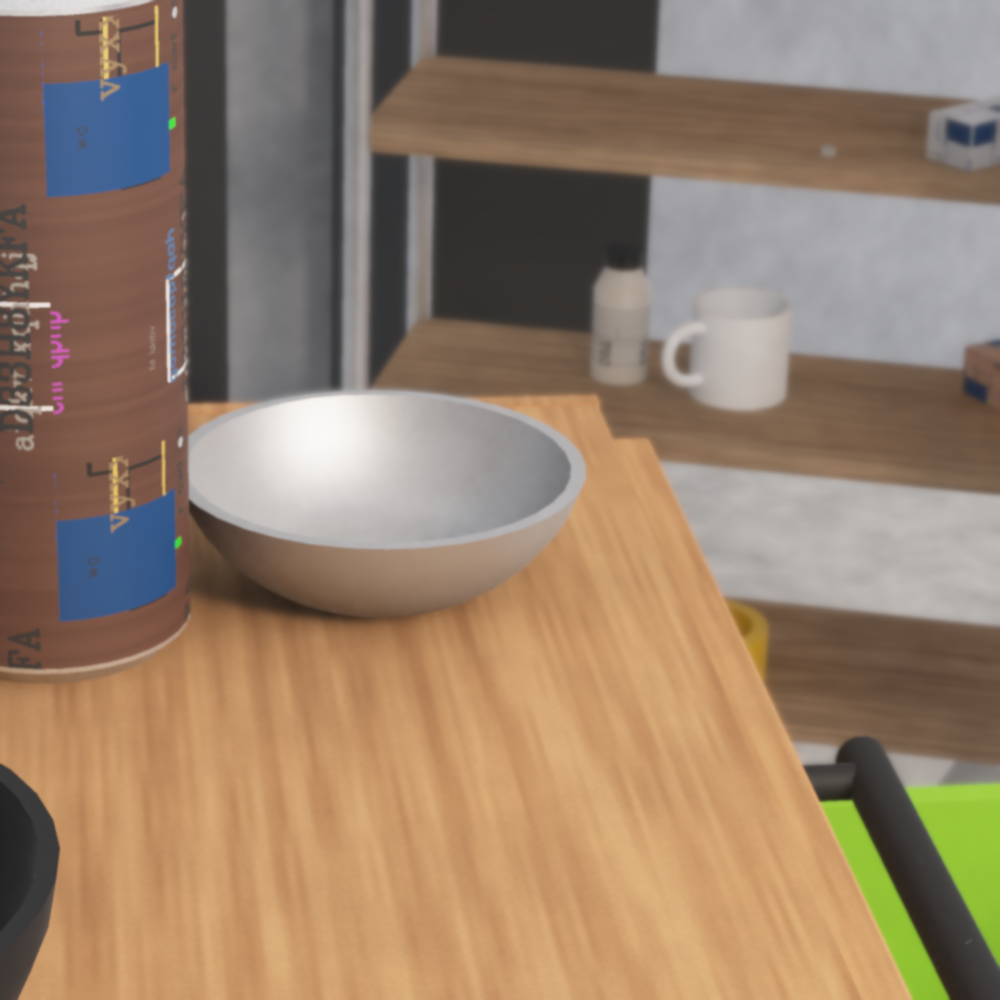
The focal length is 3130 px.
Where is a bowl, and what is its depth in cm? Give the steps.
Pixel: (380, 496)
Opposite edges: (189, 504), (573, 504)
Apparent size = 573 - 189 = 384 px
Real size ≈ 7.4 cm
Depth = focal length · real size / apparent size = 3130 · 7.4 / 384 = 60.3 cm
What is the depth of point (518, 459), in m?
0.649
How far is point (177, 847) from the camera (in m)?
0.533
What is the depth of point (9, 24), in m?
0.534
